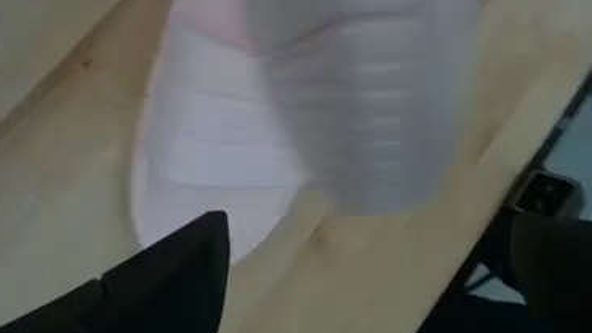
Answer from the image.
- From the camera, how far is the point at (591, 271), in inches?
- Around 3.1 inches.
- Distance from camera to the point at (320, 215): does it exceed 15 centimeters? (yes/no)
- Yes.
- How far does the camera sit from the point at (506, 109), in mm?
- Around 431 millimeters.
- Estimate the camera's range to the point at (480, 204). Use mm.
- Around 439 millimeters.
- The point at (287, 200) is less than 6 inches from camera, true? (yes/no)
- No.
